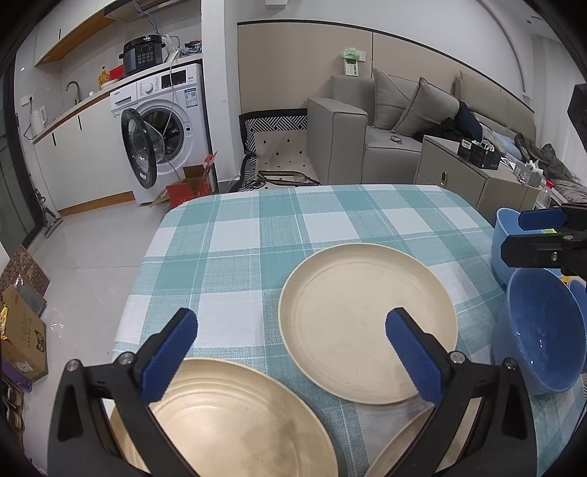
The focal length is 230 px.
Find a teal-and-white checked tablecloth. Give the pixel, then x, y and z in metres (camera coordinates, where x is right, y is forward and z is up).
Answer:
[257,235], at (-0.053, 0.343, 0.013)

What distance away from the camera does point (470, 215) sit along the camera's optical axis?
0.393 metres

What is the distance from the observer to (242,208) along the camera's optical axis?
1.314 ft

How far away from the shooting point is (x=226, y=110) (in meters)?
1.059

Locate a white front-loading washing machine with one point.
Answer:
(165, 136)

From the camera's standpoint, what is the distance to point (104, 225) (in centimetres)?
118.3

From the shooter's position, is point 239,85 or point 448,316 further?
point 239,85

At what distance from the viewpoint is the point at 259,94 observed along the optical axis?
1.440 m

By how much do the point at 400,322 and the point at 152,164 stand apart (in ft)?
3.718

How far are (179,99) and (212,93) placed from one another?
0.615ft

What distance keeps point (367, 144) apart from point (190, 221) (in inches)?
39.90

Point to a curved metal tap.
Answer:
[79,94]

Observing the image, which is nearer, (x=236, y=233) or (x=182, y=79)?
(x=236, y=233)

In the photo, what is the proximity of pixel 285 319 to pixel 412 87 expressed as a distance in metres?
1.783

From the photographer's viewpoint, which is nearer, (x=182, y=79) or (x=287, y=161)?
(x=182, y=79)

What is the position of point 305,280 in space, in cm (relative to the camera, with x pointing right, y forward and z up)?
(1.6, 25.6, -4.2)

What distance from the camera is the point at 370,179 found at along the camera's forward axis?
1.162m

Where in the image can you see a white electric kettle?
(39, 116)

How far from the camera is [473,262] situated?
28.4 cm

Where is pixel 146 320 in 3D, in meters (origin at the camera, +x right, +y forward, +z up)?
(-0.177, 0.221, -0.094)

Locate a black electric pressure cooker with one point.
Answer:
(144, 55)

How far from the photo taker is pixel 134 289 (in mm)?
256
